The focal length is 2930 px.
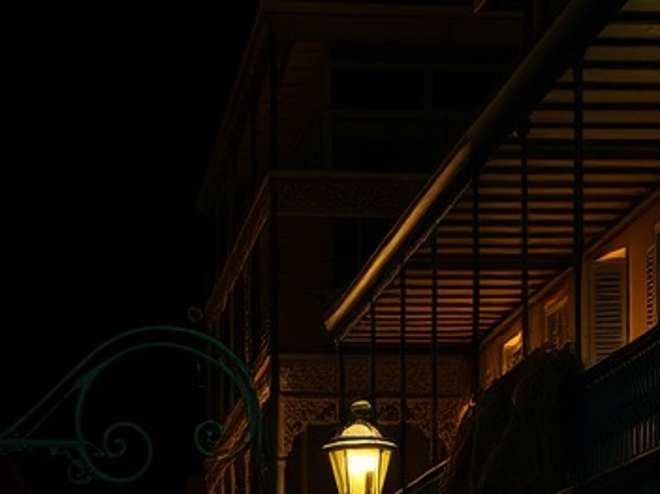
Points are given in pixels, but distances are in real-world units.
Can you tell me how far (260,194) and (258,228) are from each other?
0.77 metres

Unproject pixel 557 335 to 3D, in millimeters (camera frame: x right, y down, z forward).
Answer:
(2327, 904, 30001)

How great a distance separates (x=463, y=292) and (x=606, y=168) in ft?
25.1

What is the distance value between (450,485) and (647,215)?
4.47 metres

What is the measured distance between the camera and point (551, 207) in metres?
25.7

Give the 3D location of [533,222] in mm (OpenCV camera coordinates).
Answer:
(1832, -220, 26465)

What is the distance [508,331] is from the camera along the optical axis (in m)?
32.5

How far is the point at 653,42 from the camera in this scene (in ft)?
62.7

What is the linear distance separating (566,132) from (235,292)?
28189 millimetres

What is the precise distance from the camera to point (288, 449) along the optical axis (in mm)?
40948

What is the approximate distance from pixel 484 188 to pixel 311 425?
17584 millimetres

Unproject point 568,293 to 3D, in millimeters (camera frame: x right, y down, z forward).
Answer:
(2342, 461, 28770)

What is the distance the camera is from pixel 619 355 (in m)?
17.4

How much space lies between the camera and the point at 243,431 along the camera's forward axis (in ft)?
149

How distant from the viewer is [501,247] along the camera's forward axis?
27683mm

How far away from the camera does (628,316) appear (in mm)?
25596

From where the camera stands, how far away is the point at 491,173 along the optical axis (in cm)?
2302
